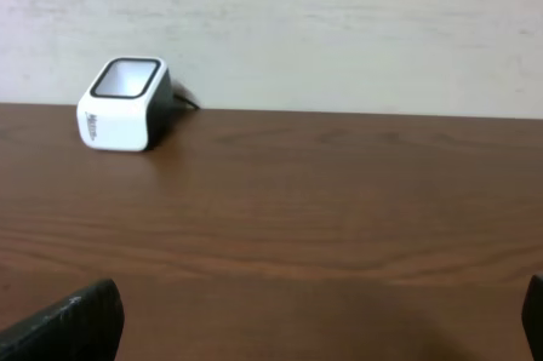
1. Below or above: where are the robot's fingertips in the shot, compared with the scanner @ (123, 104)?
In the shot, the robot's fingertips are below the scanner @ (123, 104).
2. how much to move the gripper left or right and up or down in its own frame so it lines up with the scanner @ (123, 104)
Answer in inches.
The gripper should go 9.1 in to the left and 1.9 in down.
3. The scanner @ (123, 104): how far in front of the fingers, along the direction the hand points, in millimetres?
380 mm or so.
